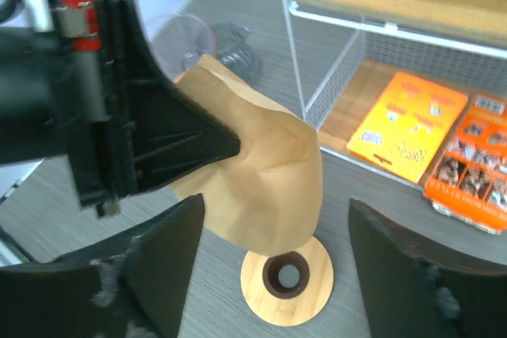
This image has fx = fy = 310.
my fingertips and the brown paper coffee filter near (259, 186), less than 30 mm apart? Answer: nope
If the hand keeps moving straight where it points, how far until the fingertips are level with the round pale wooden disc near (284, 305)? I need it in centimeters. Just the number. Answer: 2.6
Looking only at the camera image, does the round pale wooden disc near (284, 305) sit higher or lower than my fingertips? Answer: lower
